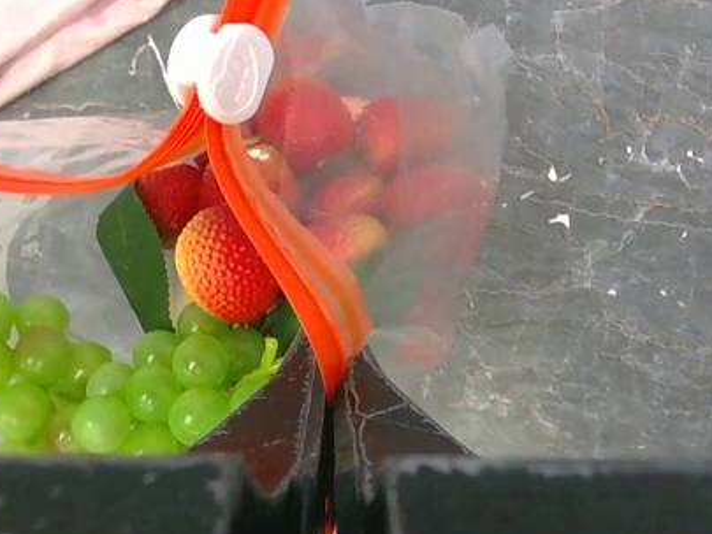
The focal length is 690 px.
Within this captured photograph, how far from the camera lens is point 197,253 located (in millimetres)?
216

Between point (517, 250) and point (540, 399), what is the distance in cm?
8.0

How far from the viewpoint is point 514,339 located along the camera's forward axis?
0.368m

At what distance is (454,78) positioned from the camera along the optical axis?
0.370 metres

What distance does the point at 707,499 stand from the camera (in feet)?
0.111

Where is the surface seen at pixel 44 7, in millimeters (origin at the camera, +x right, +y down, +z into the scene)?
(-171, -143, 368)

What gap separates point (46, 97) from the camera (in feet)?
1.288

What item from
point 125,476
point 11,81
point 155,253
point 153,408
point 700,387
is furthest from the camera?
point 11,81

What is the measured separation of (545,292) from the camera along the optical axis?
0.368 metres

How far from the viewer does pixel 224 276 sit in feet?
0.708

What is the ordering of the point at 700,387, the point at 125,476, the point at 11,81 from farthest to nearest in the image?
the point at 11,81 → the point at 700,387 → the point at 125,476

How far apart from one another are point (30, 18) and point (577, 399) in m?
0.361

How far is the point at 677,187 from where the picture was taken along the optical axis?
0.364 metres

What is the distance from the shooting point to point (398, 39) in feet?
1.219

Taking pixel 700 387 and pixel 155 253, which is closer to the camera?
pixel 155 253

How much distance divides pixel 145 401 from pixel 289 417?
132 mm

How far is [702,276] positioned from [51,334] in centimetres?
31.4

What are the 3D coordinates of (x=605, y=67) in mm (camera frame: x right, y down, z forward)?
(134, -107, 368)

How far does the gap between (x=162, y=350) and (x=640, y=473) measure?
0.669 ft

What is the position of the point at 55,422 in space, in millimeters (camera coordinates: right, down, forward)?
(-95, 49, 215)

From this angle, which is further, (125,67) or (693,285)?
(125,67)

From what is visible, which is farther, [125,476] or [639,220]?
[639,220]

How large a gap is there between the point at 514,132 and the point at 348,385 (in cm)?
29.3
